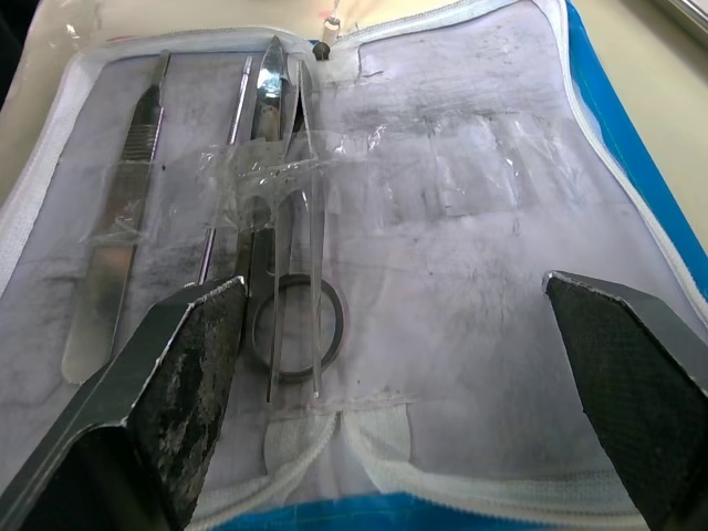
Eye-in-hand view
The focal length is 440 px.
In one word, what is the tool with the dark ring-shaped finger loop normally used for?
Cutting
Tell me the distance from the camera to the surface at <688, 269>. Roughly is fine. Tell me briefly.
Estimated at 10 cm.
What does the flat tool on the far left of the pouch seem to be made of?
It seems to be made of shiny metal.
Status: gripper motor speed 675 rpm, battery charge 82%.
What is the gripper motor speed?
675 rpm
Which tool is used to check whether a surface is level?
A spirit level
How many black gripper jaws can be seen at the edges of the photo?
Two
